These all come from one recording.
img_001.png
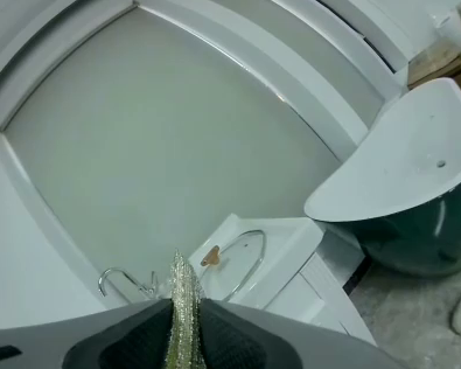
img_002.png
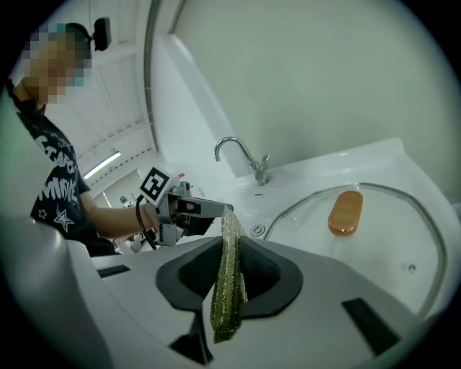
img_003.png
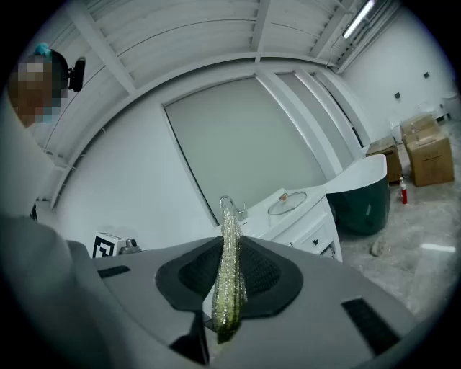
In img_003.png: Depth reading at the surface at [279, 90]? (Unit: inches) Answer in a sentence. The camera sees the surface at [279, 90] at a depth of 48.5 inches.
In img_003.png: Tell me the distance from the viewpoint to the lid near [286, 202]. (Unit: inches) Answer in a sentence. The lid near [286, 202] has a depth from the camera of 30.8 inches.
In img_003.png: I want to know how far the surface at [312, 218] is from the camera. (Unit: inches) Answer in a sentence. The range from the camera to the surface at [312, 218] is 20.3 inches.
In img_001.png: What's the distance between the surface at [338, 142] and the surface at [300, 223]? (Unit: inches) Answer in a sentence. The distance from the surface at [338, 142] to the surface at [300, 223] is 39.9 inches.
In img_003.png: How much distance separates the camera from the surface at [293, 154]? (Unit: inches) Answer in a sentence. The camera depth at the surface at [293, 154] is 50.3 inches.
